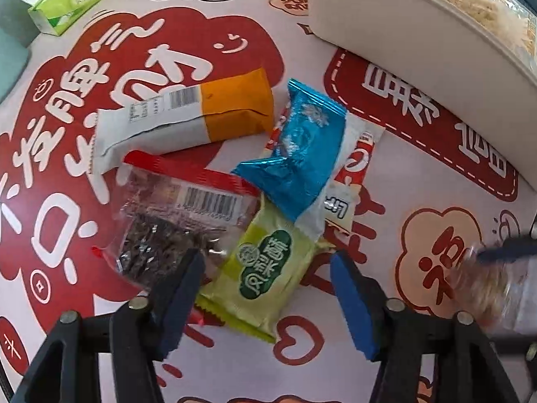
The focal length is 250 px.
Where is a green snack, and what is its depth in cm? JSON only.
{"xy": [257, 280], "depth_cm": 11.7}
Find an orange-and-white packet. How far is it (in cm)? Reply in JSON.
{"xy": [234, 107], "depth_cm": 14.4}
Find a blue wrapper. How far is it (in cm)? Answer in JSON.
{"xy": [296, 173], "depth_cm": 10.6}
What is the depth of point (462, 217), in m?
0.139
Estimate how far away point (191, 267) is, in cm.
10.1
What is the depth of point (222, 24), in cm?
19.5
